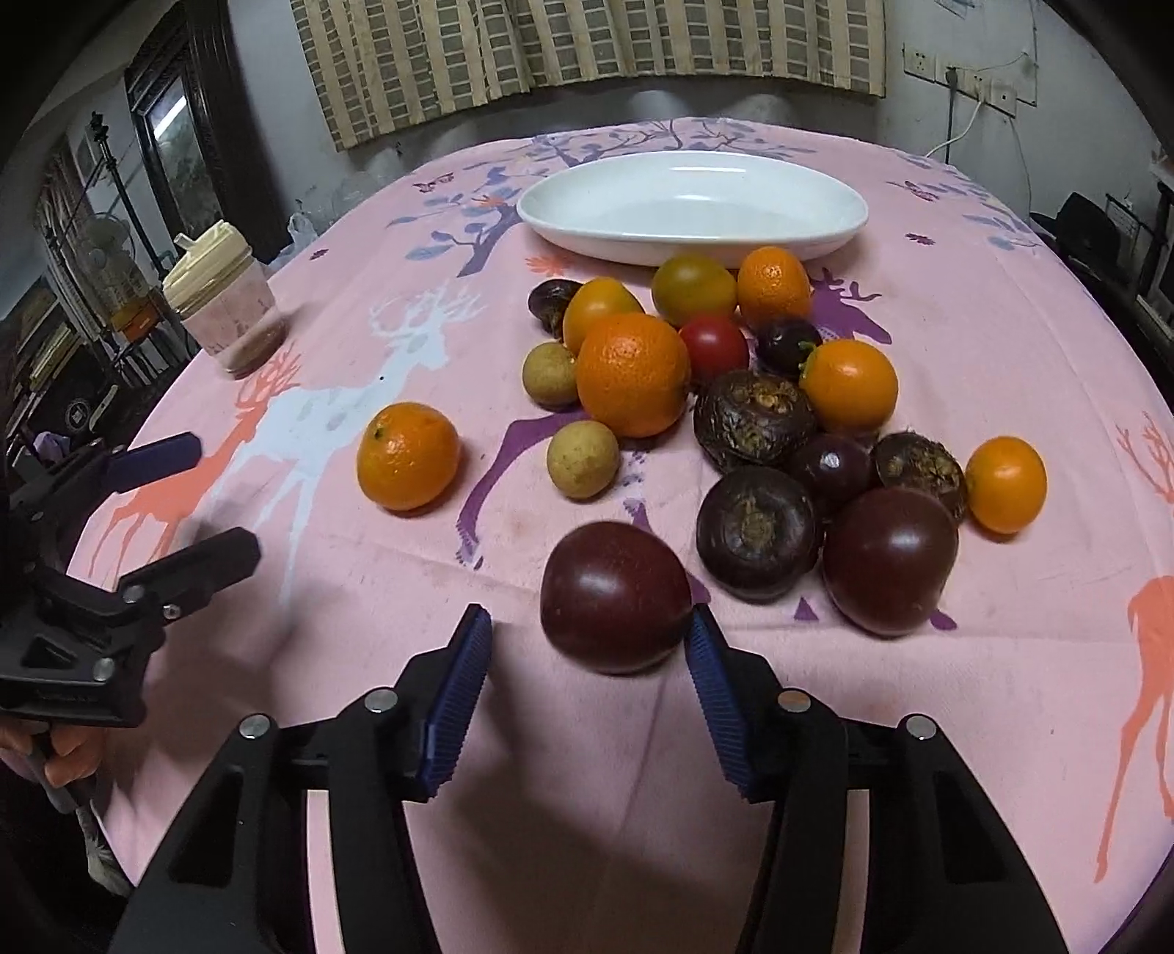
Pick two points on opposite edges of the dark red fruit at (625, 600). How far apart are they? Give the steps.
Physical size ≈ 3.7 cm
Edge pixels: (542, 583), (690, 614)
Apparent size = sqrt((690 - 542)^2 + (614 - 583)^2) = 151 px
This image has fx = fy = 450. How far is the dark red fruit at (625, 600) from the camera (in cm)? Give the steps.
Depth = focal length * physical size / apparent size = 450 * 3.7 / 151 = 11.0 cm
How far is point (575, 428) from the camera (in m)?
0.151
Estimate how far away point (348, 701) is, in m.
0.125
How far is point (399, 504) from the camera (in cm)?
15.9
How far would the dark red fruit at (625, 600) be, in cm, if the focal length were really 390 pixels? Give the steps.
Depth = focal length * physical size / apparent size = 390 * 3.7 / 151 = 9.6 cm
